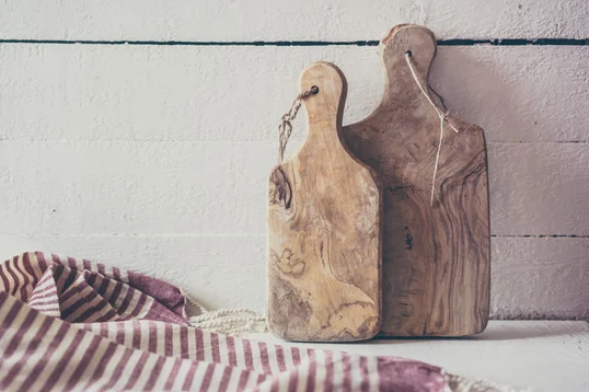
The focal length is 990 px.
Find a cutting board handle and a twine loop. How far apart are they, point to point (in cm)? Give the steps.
Cutting board handle: at (324, 104), depth ≈ 119.9 cm
Twine loop: at (440, 116), depth ≈ 121.5 cm
Gap across the image ≈ 14.5 cm
Depth gap = 121.5 − 119.9 = 1.6 cm
Total distance = √(gap across the image² + depth gap²) = √(14.5² + 1.6²) = 14.6 cm
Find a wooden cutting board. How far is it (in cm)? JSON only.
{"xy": [410, 218], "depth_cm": 122.9}
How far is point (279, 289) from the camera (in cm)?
120.0
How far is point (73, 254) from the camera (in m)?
1.30
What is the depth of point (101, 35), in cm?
128.1
